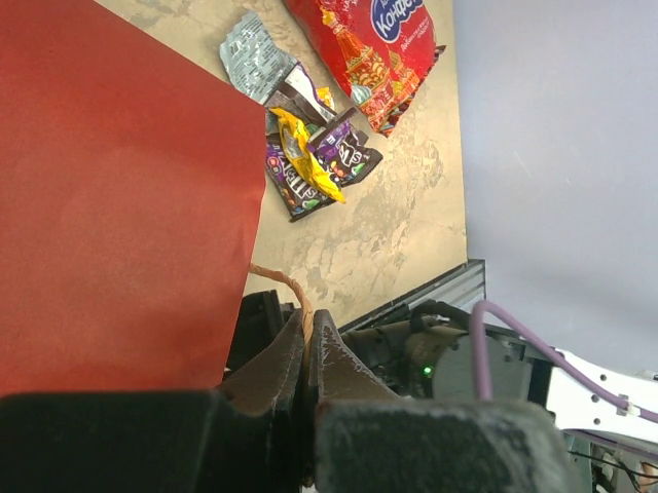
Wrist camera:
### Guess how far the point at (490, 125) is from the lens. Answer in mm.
758mm

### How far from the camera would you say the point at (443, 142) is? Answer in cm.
71.6cm

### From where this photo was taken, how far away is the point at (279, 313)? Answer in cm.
29.2cm

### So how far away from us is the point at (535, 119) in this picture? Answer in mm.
700mm

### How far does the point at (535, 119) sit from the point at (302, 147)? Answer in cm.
49.7cm

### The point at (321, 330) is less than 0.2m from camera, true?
yes

